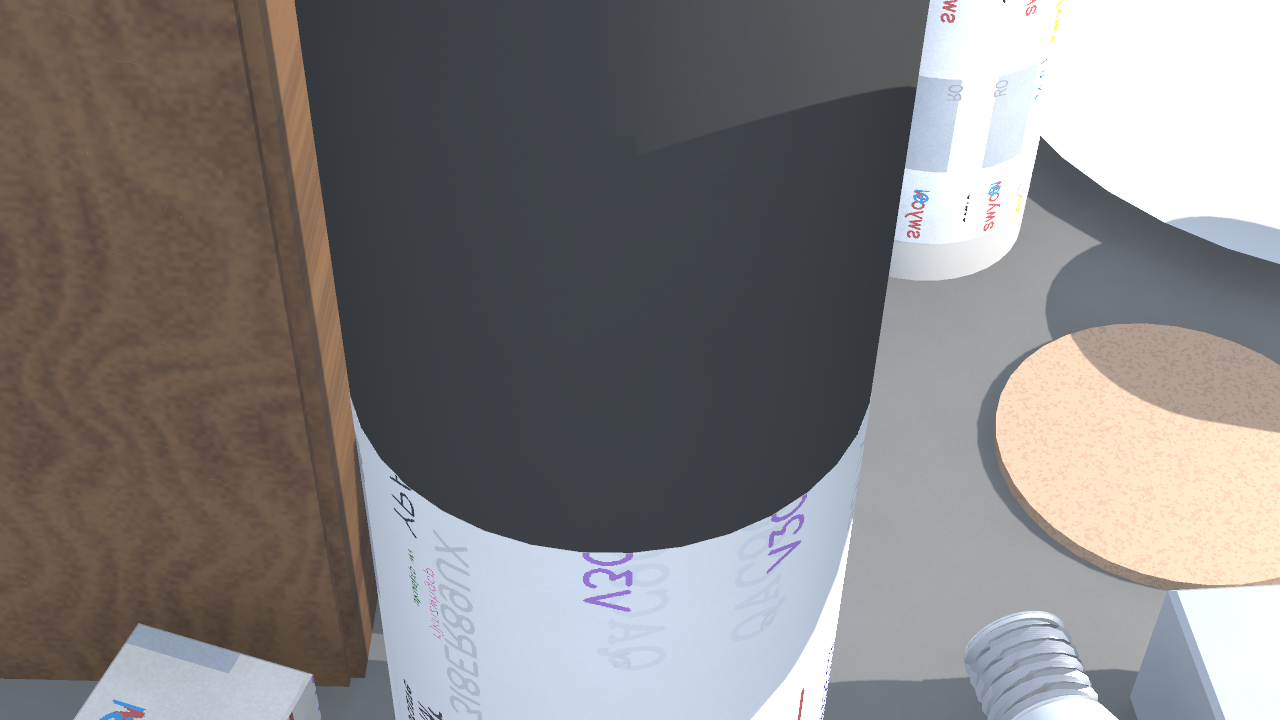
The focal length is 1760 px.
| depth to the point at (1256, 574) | 46 cm. |
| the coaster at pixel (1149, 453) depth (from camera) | 49 cm. |
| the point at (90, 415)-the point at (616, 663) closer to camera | The point at (616, 663). |
